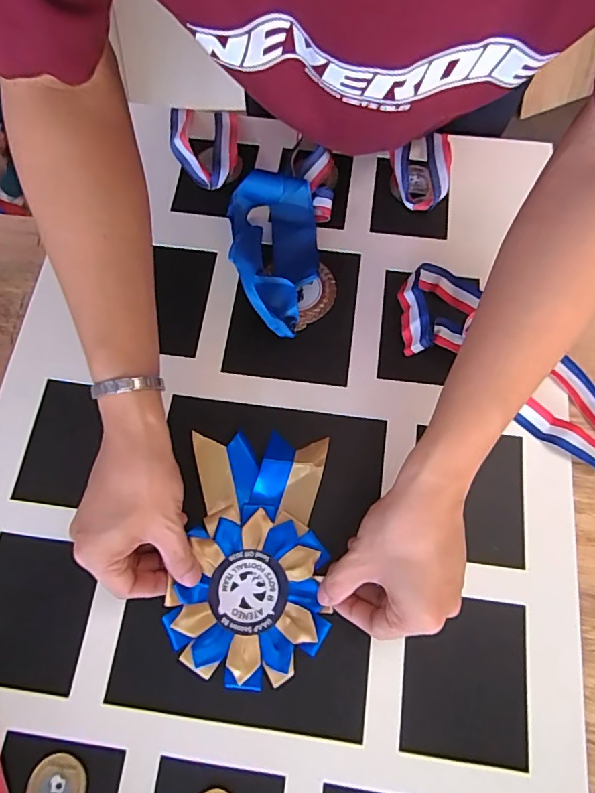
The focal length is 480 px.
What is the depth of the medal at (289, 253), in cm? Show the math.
Opposite edges: (266, 171), (280, 337)
True size ≈ 15.3 cm
Size in the image = √((280 − 266)² + (337 − 171)²) = 167 px
Depth = focal length × true size ÷ size in the image = 480 × 15.3 ÷ 167 = 44.0 cm
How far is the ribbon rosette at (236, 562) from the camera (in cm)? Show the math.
Opposite edges: (242, 434), (236, 689)
True size ≈ 20.0 cm
Size in the image = √((242 − 236)² + (689 − 434)²) = 255 px
Depth = focal length × true size ÷ size in the image = 480 × 20.0 ÷ 255 = 37.6 cm
